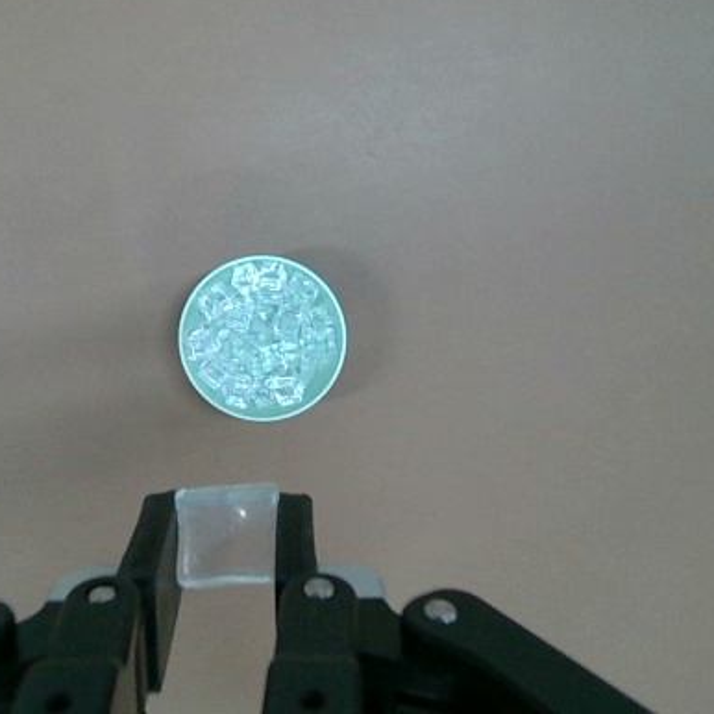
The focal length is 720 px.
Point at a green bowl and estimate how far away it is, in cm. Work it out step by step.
Position in the image: (326, 376)
Endpoints: (180, 338), (344, 338)
Apparent size = 344 - 180 = 164 px
Actual size ~ 13.3 cm
Depth = focal length * actual size / apparent size = 720 * 13.3 / 164 = 58.4 cm
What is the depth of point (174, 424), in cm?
63.3
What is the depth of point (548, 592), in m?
0.641
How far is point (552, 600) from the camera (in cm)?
64.2
